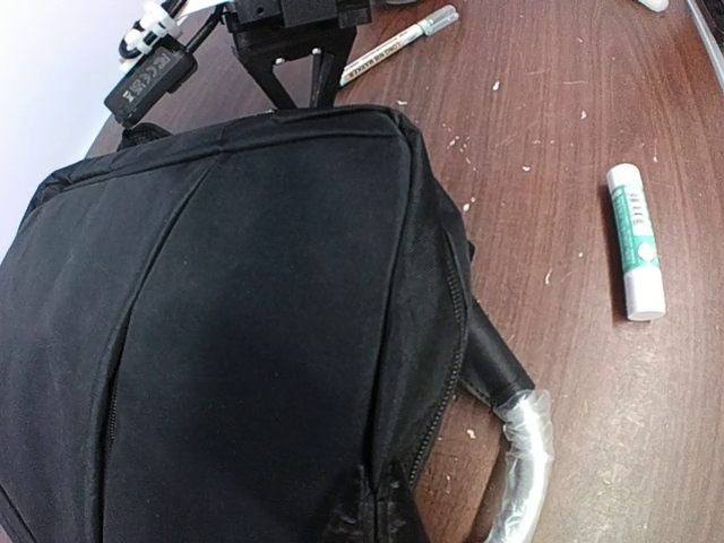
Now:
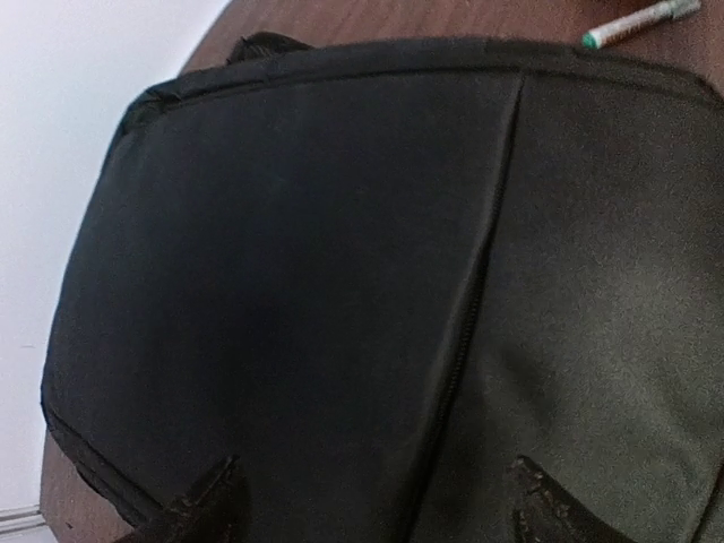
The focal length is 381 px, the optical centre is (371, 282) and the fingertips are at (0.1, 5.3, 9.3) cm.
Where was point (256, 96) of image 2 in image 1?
[93, 187]
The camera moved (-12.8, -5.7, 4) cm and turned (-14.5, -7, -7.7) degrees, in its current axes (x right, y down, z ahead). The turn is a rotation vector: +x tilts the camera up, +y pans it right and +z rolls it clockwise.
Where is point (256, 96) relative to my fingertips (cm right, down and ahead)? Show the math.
In image 1: (93, 187)
Lens distortion: too large to triangulate
Estimated depth ≈ 18.5 cm
Right of the camera ≈ -6.3 cm
Down from the camera ≈ -10.1 cm
Offset = (right, down, depth) - fingertips = (-6.3, -10.1, 18.5) - (0.1, 5.3, 9.3) = (-6.4, -15.4, 9.2) cm
Between the fingers? no
